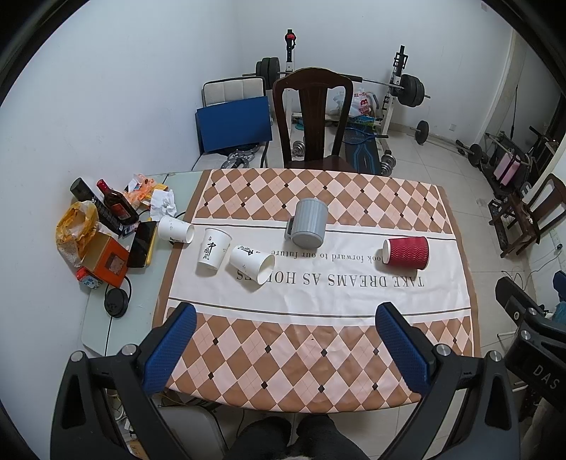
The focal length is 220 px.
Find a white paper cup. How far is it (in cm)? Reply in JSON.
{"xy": [252, 262], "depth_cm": 44.8}
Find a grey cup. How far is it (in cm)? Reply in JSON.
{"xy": [305, 229], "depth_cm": 47.2}
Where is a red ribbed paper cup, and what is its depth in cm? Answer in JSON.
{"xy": [409, 253], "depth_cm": 44.1}
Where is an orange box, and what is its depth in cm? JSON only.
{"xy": [105, 259], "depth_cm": 41.8}
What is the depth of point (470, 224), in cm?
137.4
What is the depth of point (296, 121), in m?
2.099
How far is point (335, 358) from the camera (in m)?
0.394
